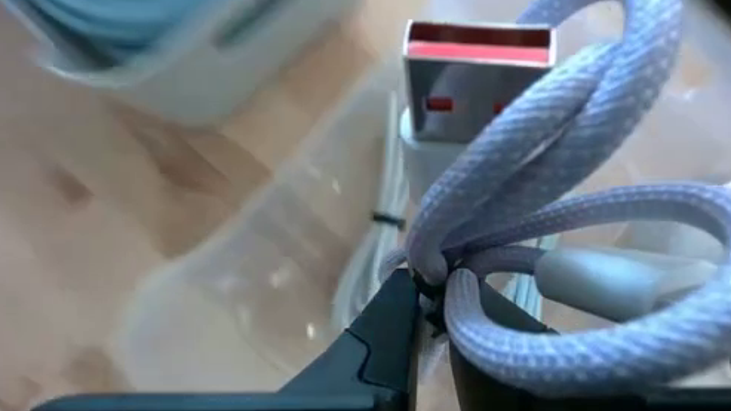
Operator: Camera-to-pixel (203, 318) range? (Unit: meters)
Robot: 0.211 meters.
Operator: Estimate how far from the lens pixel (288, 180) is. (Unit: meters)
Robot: 0.219 meters.
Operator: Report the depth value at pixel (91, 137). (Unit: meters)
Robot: 0.220 meters.
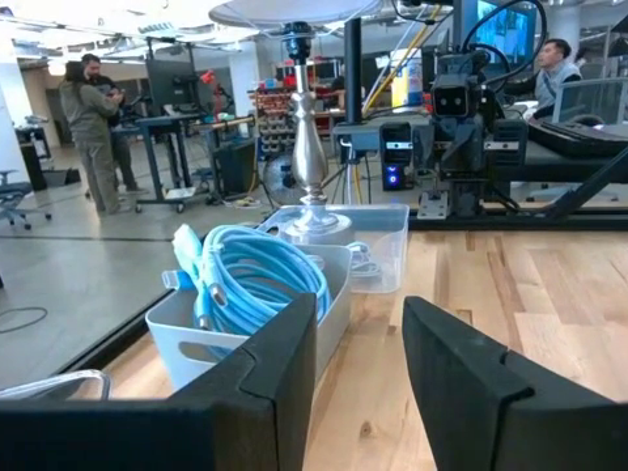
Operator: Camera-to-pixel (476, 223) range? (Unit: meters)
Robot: 0.537 meters.
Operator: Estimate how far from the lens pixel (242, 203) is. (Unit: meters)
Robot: 3.305 meters.
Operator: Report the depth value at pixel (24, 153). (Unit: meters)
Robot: 3.937 meters.
